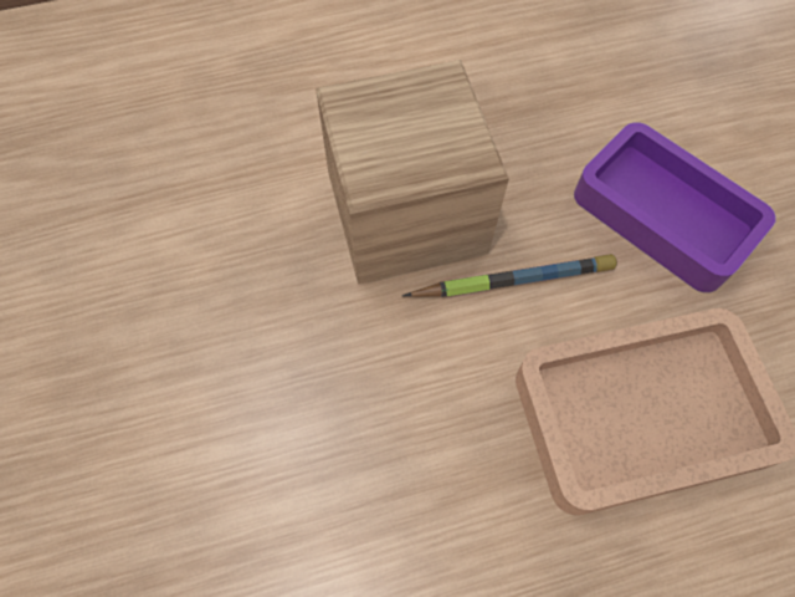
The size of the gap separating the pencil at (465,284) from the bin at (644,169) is 13 millimeters.
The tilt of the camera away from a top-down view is 25°.
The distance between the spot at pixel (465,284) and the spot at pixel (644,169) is 103 millimeters.
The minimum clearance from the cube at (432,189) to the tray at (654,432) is 51 millimeters.
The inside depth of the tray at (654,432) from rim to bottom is 9 millimeters.
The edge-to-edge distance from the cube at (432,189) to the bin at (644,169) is 47 millimeters.
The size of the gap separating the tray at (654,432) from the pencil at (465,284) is 30 millimeters.
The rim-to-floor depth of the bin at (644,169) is 11 millimeters.
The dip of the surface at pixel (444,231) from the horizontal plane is 90°.
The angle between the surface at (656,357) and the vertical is 90°.
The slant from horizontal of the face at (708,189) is 89°.
